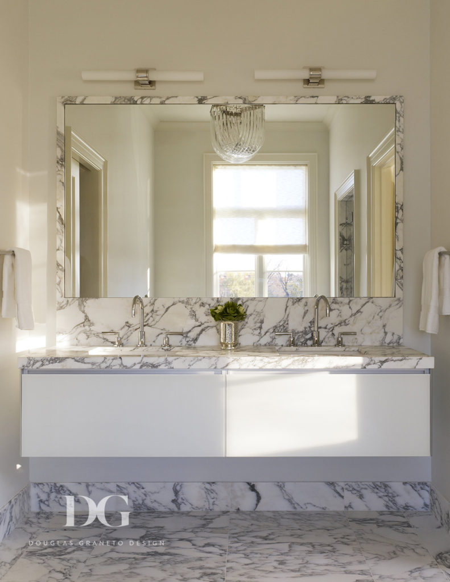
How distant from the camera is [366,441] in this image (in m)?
2.36

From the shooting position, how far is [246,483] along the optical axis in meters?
2.79

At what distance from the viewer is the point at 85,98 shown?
2.85 m

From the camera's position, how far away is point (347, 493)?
9.15 ft

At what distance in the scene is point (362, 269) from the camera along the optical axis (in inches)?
113

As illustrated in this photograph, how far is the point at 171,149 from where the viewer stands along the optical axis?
9.49 ft

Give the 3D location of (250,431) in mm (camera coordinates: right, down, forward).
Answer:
(110, 616, 2367)

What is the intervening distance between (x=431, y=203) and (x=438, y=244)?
0.79 feet

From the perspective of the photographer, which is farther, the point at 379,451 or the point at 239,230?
the point at 239,230

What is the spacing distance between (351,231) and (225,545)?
1659mm

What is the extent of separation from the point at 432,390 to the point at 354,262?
29.6 inches

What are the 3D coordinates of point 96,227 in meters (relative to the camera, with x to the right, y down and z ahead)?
(-0.69, -0.34, 2.89)

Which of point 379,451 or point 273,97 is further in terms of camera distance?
point 273,97

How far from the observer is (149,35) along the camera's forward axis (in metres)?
2.85

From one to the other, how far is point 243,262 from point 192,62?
3.59ft

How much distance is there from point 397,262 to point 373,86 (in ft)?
3.08

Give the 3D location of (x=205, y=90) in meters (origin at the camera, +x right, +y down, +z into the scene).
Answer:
(-0.10, -1.06, 2.86)

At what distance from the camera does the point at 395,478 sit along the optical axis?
2801 millimetres

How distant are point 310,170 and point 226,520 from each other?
1.84m

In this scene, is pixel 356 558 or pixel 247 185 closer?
pixel 356 558

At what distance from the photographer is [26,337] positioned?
2.79 m
